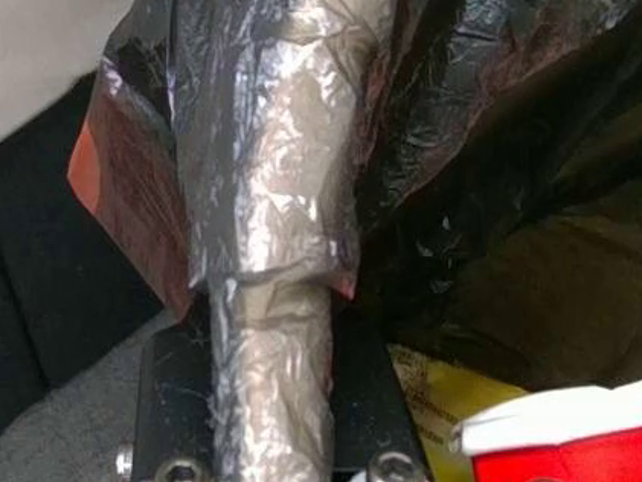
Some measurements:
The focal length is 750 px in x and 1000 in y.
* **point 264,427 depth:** 92 mm
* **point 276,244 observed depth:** 97 mm
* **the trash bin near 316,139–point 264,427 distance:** 29 mm
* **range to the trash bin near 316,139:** 100 mm
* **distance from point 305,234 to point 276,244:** 4 mm
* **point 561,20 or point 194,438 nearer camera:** point 194,438
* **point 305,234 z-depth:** 98 mm
